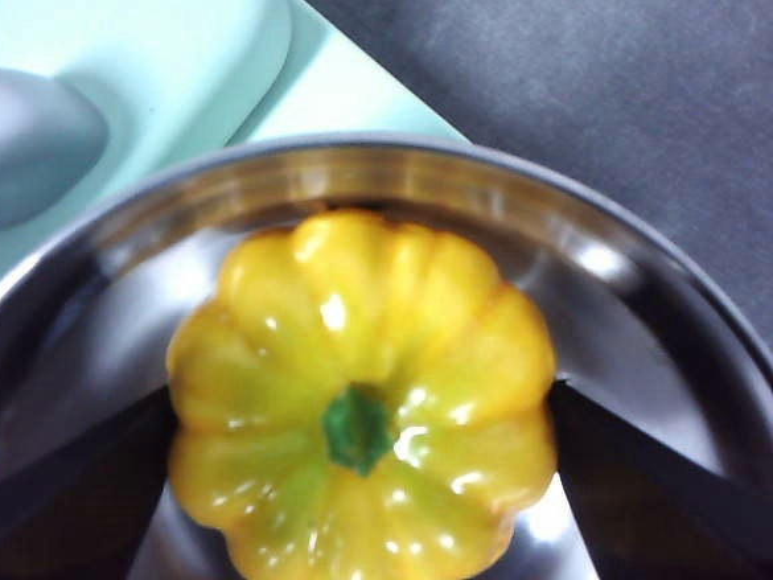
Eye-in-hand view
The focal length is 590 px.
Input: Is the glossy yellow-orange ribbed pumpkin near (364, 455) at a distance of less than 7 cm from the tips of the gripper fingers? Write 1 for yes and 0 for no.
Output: 1
